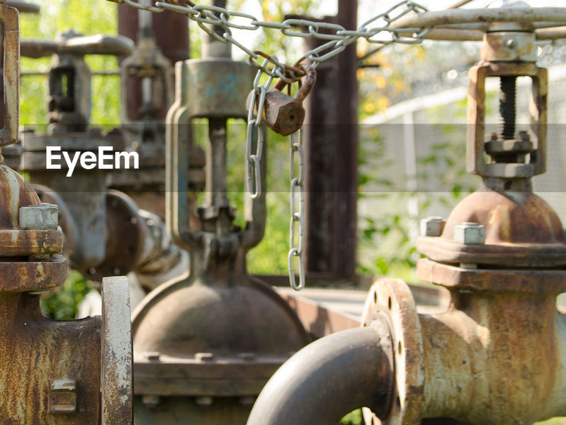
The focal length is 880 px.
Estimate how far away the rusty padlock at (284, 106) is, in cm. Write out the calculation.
Edges: (304, 65), (283, 136)
Physical span ≈ 13.6 cm
Apparent span = √((304 - 283)² + (136 - 65)²) = 74 px
Depth = focal length × physical span / apparent span = 880 × 13.6 / 74 = 161.7 cm
